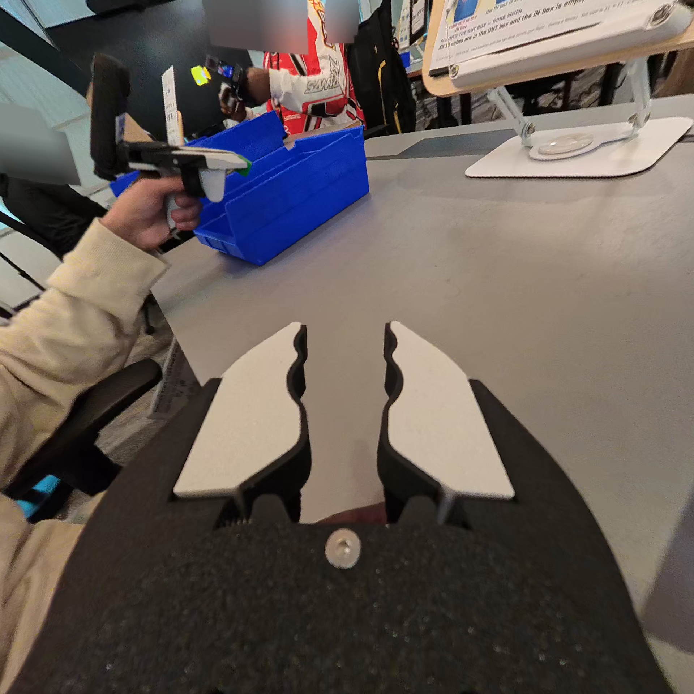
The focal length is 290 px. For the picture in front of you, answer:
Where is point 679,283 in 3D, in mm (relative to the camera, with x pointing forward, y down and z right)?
(209, -46, 239)

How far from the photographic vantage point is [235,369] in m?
0.096

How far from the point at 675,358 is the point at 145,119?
4.240m

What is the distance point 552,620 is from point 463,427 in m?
0.039

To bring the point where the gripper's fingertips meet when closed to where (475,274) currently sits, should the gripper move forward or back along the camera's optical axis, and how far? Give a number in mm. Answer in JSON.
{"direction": "forward", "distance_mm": 145}

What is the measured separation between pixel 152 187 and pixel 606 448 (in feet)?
1.735

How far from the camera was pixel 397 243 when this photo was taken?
382 millimetres

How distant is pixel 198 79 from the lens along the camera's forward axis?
304.2 cm

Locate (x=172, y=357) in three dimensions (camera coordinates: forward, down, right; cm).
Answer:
(70.5, 2.6, -42.2)

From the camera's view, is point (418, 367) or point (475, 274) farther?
point (475, 274)

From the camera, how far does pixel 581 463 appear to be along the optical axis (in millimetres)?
153

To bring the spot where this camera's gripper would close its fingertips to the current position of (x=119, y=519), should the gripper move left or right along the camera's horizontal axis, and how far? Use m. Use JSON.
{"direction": "left", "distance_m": 0.044}

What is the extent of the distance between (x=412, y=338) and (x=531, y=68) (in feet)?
1.273

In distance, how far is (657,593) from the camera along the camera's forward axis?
0.115 metres

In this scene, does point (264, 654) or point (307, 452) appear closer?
point (264, 654)

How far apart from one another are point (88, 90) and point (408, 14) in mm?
1227

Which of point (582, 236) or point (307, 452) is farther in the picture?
point (582, 236)

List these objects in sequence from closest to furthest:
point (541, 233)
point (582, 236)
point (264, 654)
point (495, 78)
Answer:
point (264, 654), point (582, 236), point (541, 233), point (495, 78)

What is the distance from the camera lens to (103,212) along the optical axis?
186.1cm

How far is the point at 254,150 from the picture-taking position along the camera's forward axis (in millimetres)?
990

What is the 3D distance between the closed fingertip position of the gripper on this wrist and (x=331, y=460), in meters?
0.103

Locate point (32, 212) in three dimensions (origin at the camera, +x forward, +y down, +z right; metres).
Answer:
(1.666, -0.770, -1.800)

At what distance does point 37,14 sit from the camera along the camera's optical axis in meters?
3.073

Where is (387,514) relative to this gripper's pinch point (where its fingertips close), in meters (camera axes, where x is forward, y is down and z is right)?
(0.021, 0.104, 0.023)

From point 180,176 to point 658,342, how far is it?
0.523 metres

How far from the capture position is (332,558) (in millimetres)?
50

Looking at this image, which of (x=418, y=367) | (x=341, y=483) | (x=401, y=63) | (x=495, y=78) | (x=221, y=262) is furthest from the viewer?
(x=401, y=63)
